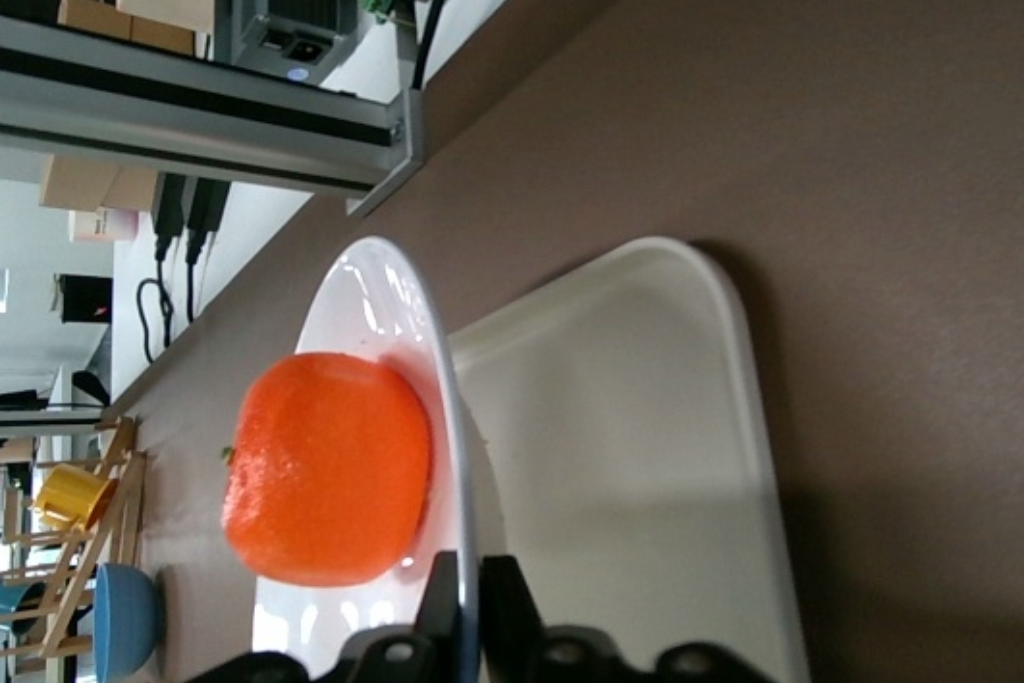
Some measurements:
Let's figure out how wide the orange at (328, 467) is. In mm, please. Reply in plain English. From the image, the width of the orange at (328, 467) is estimated at 53 millimetres.
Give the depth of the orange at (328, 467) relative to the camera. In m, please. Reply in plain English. The camera sees the orange at (328, 467) at a depth of 0.20 metres.
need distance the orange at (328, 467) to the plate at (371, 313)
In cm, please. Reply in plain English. Measured point to point, the orange at (328, 467) and the plate at (371, 313) are 5 centimetres apart.
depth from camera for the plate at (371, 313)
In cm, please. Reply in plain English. The plate at (371, 313) is at a depth of 23 centimetres.
